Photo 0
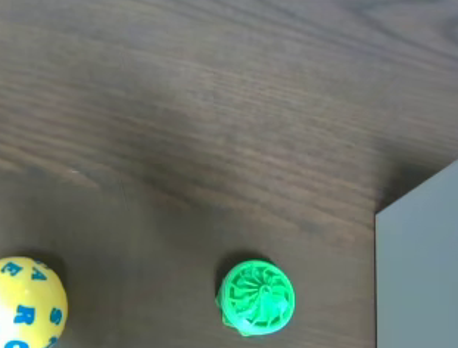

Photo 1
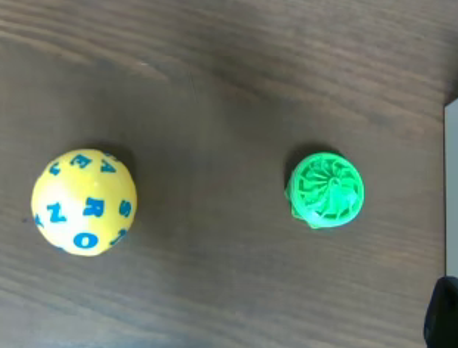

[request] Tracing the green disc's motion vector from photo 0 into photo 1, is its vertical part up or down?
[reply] up
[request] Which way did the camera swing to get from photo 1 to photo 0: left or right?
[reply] right
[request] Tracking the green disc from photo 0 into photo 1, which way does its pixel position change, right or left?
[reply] right
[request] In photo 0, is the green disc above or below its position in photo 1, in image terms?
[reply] below
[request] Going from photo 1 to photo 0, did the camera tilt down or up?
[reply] up
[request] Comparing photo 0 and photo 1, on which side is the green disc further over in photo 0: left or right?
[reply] left
